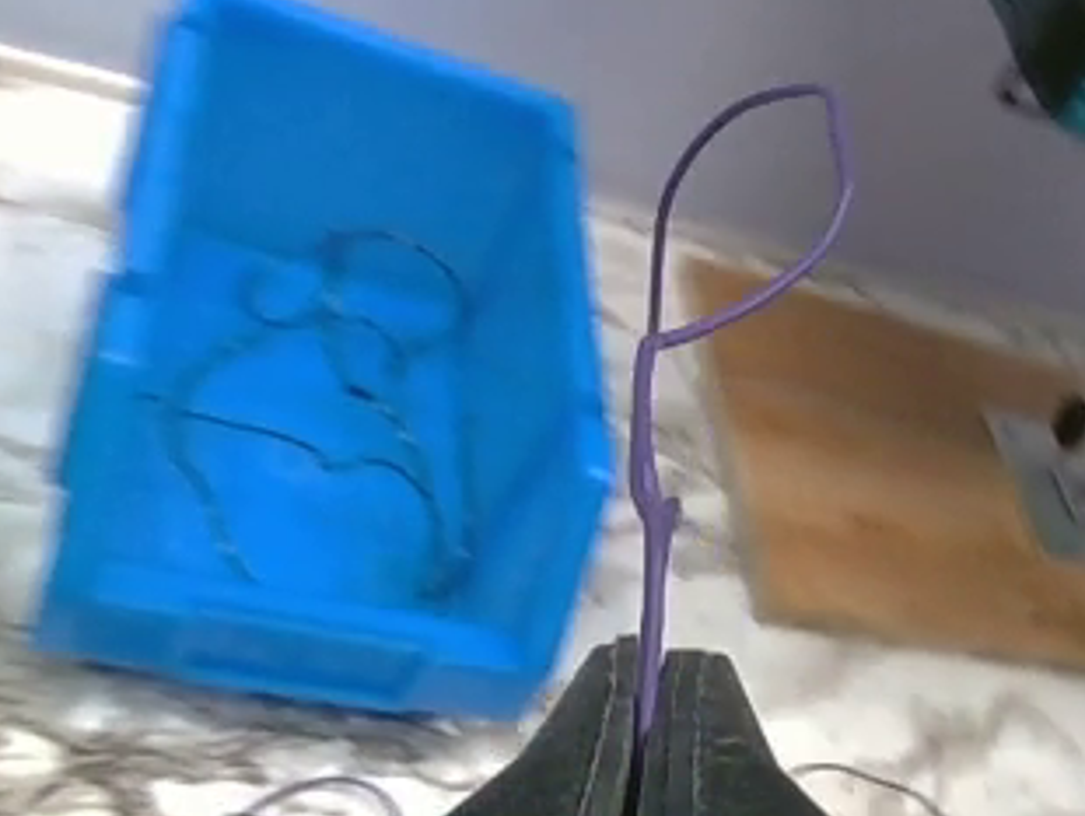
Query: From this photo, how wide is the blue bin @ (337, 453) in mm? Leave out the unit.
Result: 150
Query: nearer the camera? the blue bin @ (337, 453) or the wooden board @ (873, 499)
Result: blue bin
